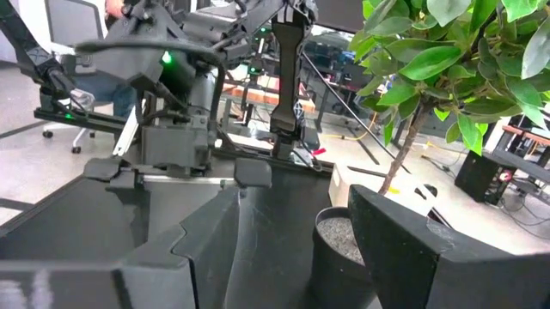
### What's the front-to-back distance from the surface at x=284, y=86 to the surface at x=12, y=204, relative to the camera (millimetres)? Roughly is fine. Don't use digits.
Nine hundred thirty-four millimetres

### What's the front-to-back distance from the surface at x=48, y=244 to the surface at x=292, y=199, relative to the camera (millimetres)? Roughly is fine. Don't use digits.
Two hundred thirty-nine millimetres

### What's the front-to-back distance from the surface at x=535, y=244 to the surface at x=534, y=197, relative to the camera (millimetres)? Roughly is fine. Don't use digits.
Six hundred twelve millimetres

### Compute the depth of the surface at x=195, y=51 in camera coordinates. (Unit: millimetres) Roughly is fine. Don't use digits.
Two hundred sixty-one millimetres

